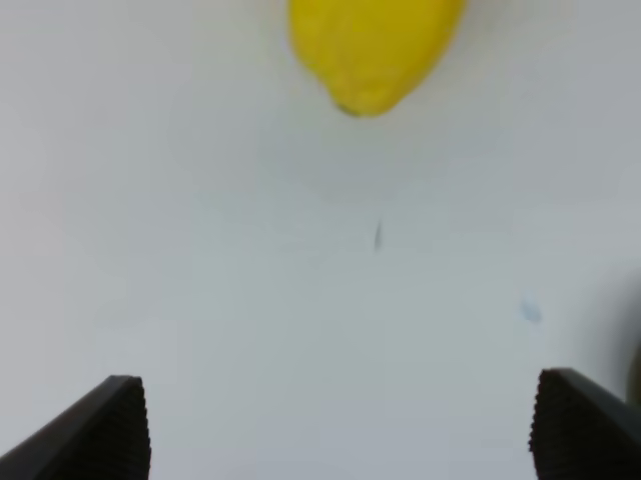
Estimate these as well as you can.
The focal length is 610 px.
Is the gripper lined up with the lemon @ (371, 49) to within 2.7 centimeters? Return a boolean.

false

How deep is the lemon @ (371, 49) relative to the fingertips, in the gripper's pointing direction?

Approx. 4.2 inches.

